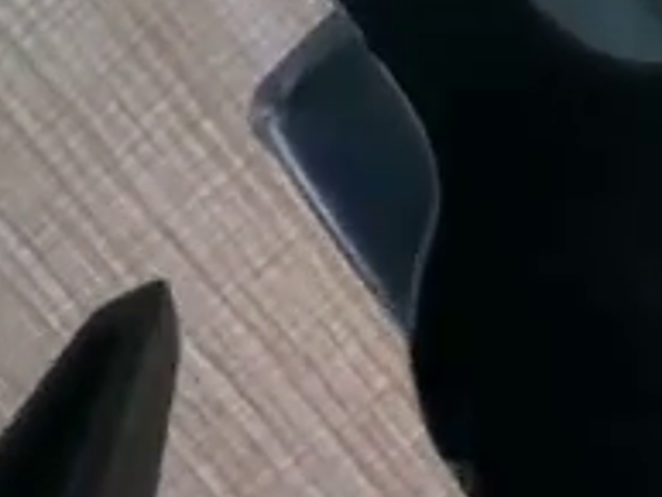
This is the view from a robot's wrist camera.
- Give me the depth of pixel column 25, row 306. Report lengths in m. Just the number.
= 0.210
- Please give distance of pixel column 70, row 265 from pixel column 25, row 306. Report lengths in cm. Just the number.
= 1.2
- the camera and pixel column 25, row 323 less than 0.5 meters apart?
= yep
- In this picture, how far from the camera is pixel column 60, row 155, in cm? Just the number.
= 20.6
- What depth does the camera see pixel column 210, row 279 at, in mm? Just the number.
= 206
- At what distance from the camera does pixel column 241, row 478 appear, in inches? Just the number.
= 8.3
